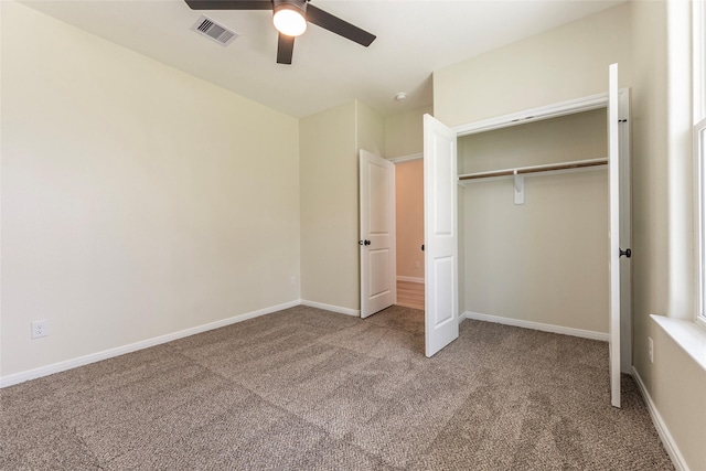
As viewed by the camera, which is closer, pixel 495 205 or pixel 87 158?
pixel 87 158

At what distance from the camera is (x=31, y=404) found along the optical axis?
182 centimetres

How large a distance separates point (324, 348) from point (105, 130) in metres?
2.67

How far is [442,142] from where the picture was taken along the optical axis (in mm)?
2592

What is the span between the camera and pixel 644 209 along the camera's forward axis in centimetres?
179

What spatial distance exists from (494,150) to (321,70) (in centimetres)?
204

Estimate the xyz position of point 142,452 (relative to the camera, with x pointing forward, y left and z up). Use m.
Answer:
(1.41, 1.01, -1.05)

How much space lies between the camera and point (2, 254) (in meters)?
2.02

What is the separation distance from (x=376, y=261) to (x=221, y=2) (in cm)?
296

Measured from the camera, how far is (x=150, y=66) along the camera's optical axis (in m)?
2.72

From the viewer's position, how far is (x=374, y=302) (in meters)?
3.76

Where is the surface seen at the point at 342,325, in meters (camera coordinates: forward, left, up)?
(3.29, 0.12, -1.02)

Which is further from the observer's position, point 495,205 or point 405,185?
point 405,185

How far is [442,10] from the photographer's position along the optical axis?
213 centimetres

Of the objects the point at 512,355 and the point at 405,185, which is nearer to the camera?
the point at 512,355

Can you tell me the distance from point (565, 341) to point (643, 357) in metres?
0.87

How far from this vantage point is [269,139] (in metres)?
3.83

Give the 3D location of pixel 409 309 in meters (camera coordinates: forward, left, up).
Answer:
(3.95, -0.77, -1.00)

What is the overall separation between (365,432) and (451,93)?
2.88 meters

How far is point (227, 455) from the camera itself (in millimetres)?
1388

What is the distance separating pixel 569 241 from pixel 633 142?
3.56ft

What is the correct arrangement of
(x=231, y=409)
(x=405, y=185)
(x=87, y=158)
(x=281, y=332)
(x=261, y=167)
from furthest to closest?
(x=405, y=185), (x=261, y=167), (x=281, y=332), (x=87, y=158), (x=231, y=409)

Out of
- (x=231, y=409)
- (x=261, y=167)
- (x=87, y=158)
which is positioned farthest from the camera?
(x=261, y=167)
